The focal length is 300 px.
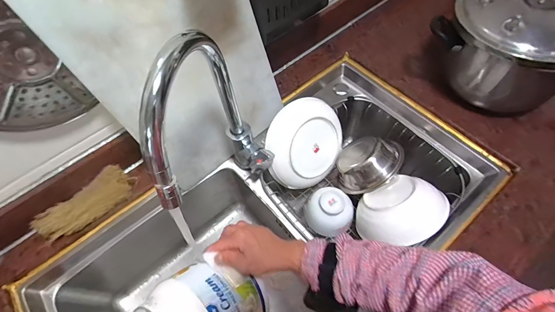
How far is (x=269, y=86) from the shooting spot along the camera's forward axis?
605 mm

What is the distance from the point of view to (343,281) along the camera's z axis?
1.169 feet

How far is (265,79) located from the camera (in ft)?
1.943

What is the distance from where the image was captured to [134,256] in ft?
2.468

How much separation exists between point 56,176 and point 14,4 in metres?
0.294

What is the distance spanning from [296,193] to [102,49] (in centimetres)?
49.2

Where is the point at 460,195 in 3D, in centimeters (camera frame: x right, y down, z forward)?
(35.1, 7.5, 56.7)

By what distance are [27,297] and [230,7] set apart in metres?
0.601

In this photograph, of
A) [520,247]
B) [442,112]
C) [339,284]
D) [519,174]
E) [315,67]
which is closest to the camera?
[339,284]

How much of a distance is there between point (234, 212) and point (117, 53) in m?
0.485

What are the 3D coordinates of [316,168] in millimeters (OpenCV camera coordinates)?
(86, 27, 657)

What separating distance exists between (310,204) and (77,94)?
0.470 metres

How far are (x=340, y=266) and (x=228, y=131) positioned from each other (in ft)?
0.991

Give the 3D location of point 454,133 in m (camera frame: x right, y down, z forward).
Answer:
(0.364, -0.045, 0.608)

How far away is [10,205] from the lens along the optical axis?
1.588 ft

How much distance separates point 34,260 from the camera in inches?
20.65

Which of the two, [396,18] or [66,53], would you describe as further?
[396,18]

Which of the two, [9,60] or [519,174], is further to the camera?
[519,174]

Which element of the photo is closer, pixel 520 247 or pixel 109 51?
pixel 109 51

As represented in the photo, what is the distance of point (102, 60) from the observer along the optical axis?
39.1 cm

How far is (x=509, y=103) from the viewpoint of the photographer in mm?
622

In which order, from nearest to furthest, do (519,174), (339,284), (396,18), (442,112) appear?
(339,284) → (519,174) → (442,112) → (396,18)

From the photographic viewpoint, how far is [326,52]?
743mm
